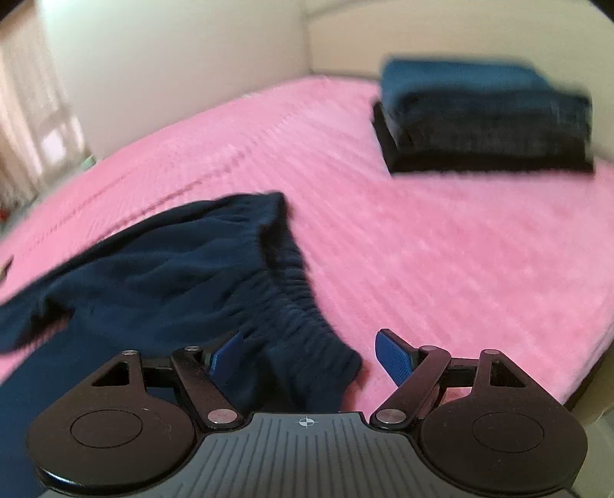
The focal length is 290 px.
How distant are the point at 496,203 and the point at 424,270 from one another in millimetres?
131

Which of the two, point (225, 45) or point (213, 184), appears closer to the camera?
point (213, 184)

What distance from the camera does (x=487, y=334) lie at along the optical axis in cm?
17.0

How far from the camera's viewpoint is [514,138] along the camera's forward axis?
0.261m

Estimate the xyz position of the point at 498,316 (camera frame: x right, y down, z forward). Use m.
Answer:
(0.137, 0.036, 0.176)

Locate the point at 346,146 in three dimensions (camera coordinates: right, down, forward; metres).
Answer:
(0.058, -0.188, 0.423)

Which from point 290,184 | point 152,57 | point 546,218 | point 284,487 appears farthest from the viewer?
point 152,57

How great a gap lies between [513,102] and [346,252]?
270 millimetres

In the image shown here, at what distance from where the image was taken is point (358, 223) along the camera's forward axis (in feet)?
0.911

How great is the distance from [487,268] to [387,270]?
8.7 centimetres

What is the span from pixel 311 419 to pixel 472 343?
155 mm

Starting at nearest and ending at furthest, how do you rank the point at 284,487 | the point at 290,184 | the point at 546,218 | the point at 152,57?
the point at 284,487
the point at 546,218
the point at 290,184
the point at 152,57

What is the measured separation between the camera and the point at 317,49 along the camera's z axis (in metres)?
1.165

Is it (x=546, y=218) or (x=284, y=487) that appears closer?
(x=284, y=487)

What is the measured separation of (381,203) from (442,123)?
124 mm

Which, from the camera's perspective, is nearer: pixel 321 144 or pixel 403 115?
pixel 403 115

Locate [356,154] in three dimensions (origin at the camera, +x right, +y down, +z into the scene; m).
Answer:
(0.069, -0.163, 0.393)

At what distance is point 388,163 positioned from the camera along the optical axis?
338mm

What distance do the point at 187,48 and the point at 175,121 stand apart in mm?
393

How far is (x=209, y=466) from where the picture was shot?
4.4 centimetres

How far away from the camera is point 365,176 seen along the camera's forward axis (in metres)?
0.339

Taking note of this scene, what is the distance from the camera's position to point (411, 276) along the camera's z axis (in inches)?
8.70

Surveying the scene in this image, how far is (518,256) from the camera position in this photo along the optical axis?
20.6 centimetres
